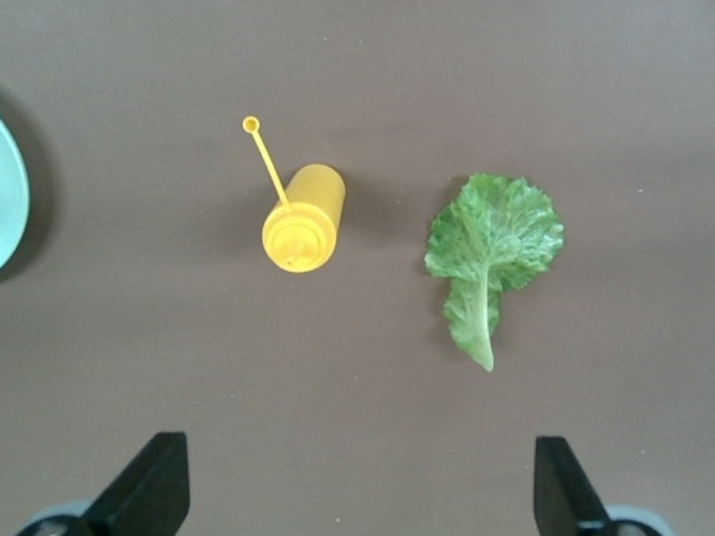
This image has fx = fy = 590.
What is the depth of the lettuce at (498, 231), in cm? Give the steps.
Actual size ≈ 14.1 cm
Opposite edges: (448, 320), (527, 182)
Size in the image = √((527 - 448)² + (320 - 182)²) = 159 px
Depth = focal length · actual size / size in the image = 590 · 14.1 / 159 = 52.3 cm
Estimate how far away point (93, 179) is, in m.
0.501
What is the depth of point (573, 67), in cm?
49.4
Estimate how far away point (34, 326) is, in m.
0.537
